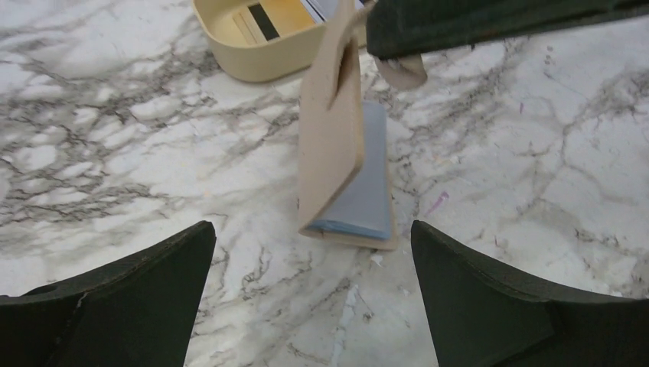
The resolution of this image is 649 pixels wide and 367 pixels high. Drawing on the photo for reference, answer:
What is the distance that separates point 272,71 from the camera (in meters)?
0.270

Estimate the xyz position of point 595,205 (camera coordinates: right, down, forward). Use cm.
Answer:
(19.8, 1.3, 24.2)

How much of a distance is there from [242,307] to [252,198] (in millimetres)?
75

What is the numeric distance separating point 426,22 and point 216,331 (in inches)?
7.78

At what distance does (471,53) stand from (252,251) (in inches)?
10.30

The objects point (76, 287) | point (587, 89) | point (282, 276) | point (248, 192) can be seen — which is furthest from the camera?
point (587, 89)

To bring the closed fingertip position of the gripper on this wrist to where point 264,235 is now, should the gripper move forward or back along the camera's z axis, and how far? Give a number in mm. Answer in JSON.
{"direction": "forward", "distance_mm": 78}

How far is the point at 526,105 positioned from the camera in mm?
281

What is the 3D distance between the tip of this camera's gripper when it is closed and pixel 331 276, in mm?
79

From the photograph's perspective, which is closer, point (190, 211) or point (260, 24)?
point (190, 211)

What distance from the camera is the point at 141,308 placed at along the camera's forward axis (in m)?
0.089

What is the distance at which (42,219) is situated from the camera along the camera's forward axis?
0.751 feet

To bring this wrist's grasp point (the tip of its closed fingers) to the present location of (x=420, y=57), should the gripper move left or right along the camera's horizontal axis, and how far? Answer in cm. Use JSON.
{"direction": "right", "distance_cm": 3.6}

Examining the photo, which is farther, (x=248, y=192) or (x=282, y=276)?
(x=248, y=192)

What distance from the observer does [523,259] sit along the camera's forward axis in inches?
8.81

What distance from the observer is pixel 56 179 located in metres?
0.242

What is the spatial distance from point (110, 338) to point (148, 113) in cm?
23.5

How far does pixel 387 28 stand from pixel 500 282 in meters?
0.076

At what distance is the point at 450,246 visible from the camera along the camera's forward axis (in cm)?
10.8

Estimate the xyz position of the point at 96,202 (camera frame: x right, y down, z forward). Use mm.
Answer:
(-166, 11, 235)

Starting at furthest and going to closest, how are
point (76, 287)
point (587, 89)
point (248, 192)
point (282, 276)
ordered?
1. point (587, 89)
2. point (248, 192)
3. point (282, 276)
4. point (76, 287)

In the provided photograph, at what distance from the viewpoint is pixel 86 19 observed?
1.033 feet

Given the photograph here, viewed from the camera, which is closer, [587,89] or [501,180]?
[501,180]

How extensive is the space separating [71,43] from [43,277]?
0.216 metres

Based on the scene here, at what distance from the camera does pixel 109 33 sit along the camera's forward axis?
307mm

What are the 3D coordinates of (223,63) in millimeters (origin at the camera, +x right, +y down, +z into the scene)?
(-85, -101, 270)

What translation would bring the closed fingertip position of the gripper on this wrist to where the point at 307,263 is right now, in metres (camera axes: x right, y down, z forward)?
(-0.006, 0.032, 0.071)
